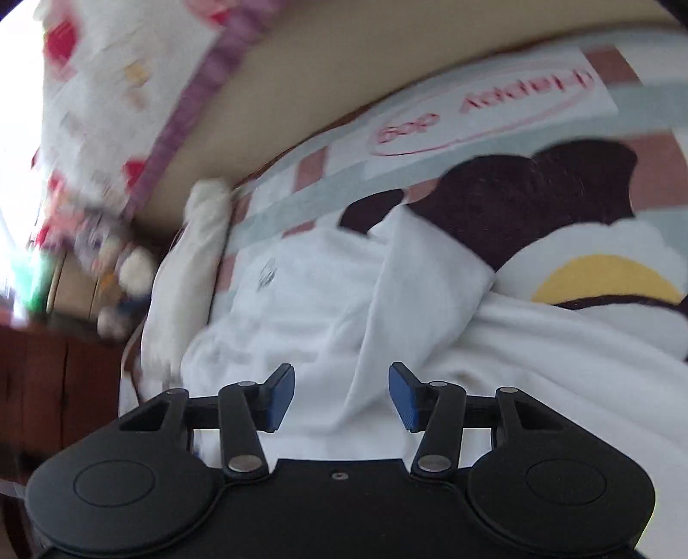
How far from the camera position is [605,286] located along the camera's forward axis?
15.8cm

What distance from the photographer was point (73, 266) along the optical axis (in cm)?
80.8

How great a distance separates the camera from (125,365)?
2.389ft

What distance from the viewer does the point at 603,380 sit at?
0.15 metres

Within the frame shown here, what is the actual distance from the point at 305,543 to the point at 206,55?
49.5cm

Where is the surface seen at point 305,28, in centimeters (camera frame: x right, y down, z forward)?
(-4.0, -33.3, 28.9)

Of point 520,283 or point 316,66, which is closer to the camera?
point 520,283

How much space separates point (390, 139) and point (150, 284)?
28.59 inches

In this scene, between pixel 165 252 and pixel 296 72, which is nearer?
pixel 296 72

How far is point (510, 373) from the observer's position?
0.591 feet

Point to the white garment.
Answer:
(409, 293)

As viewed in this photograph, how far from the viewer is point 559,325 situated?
0.573 ft

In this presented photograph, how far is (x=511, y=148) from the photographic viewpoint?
232mm

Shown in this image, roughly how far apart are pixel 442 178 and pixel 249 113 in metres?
0.35

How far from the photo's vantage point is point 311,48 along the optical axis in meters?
0.32

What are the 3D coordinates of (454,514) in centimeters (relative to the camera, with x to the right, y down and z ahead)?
(2.0, 3.7, 4.4)

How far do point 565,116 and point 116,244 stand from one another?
103.8cm

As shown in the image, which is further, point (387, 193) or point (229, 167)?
point (229, 167)
